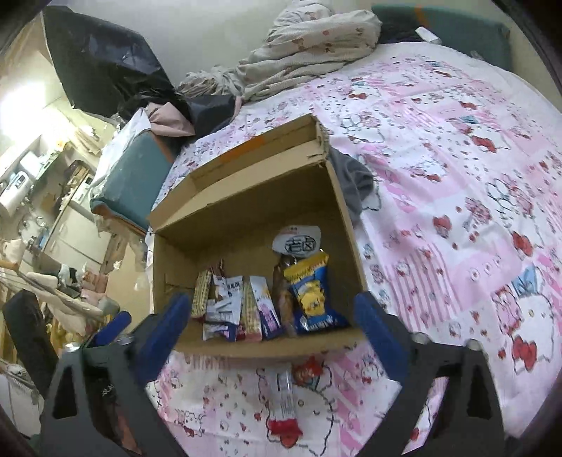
camera to the spot at pixel [391, 100] distance pls
(in inches)
=> 15.6 inches
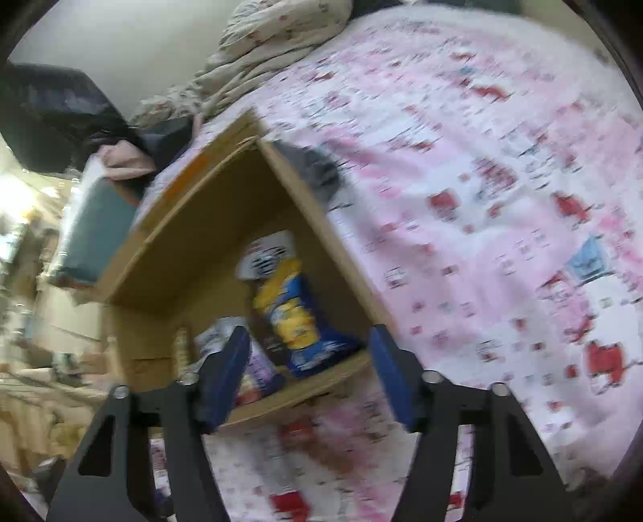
camera to the spot at pixel [214, 462] distance pls
(in inches)
=> 9.0 inches
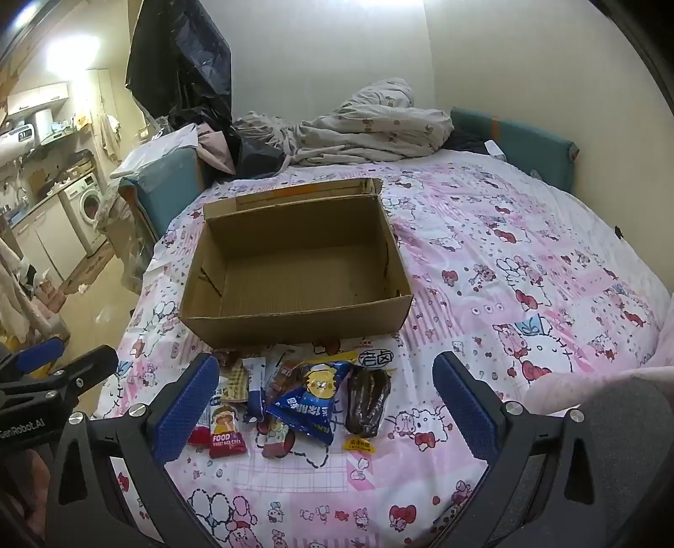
camera to the spot at pixel [319, 79] distance pls
(in inches)
=> 53.0 inches
